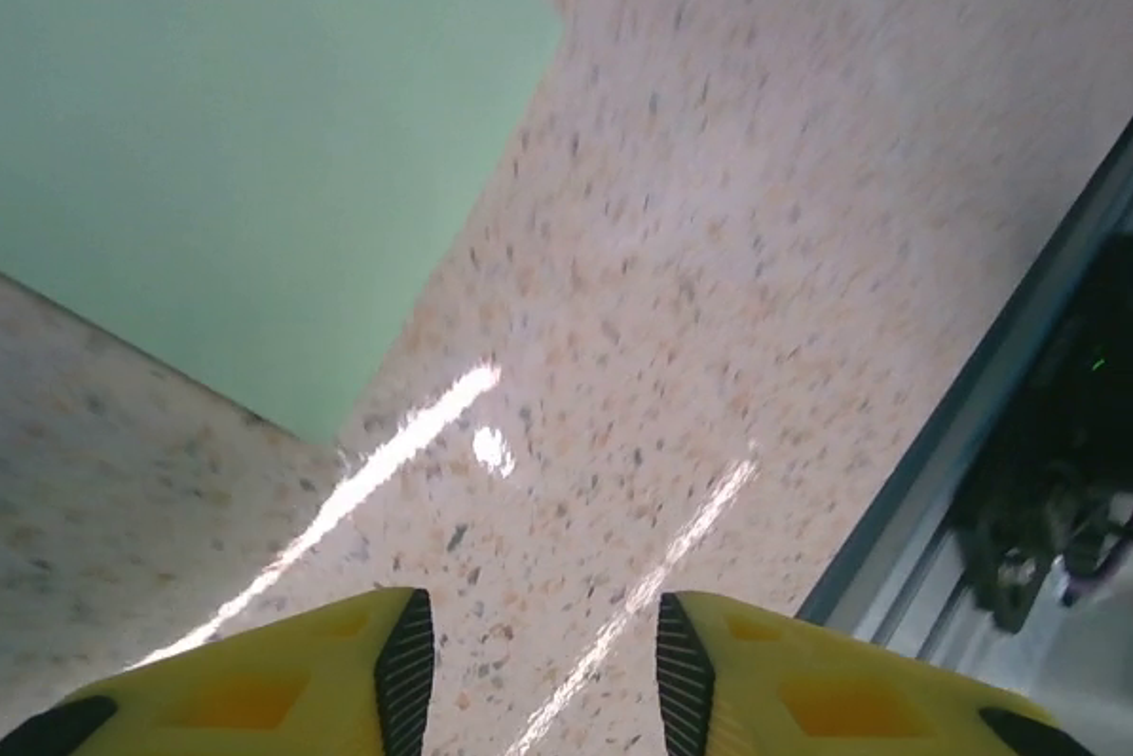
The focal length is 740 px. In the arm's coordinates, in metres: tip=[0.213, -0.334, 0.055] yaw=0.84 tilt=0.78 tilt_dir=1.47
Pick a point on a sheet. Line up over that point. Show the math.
Sheet: at (215, 126)
Spot straight below the gripper: (379, 535)
Gap right in the image ≈ -0.027 m
Gap up in the image ≈ 0.067 m
Image right, in the arm's axes = (cos(yaw), sin(yaw)) = (cos(0.84), sin(0.84)) = (0.667, 0.745)
Image up, in the arm's axes = (-sin(yaw), cos(yaw)) = (-0.745, 0.667)
Move = gap right · image right + gap up · image up = -0.027 · (0.667, 0.745) + 0.067 · (-0.745, 0.667) = (-0.068, 0.025) m
Target = tip + move = (0.213, -0.334) + (-0.068, 0.025) = (0.145, -0.309) m
Length of the move = √((-0.068)² + 0.025²) = 0.072 m
Lined up to begin with (within 0.02 m)? 0.072 ≥ 0.02, so no
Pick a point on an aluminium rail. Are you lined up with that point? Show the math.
Aluminium rail: at (953, 437)
Spot straight below the gripper: (379, 535)
Gap right in the image ≈ 0.223 m
Gap up in the image ≈ -0.004 m
Image right, in the arm's axes = (cos(yaw), sin(yaw)) = (cos(0.84), sin(0.84)) = (0.667, 0.745)
Image up, in the arm's axes = (-sin(yaw), cos(yaw)) = (-0.745, 0.667)
Move = gap right · image right + gap up · image up = 0.223 · (0.667, 0.745) + (-0.004) · (-0.745, 0.667) = (0.152, 0.163) m
Target = tip + move = (0.213, -0.334) + (0.152, 0.163) = (0.365, -0.171) m
Length of the move = √(0.152² + 0.163²) = 0.223 m
Lined up (within 0.02 m)? 0.223 ≥ 0.02, so no
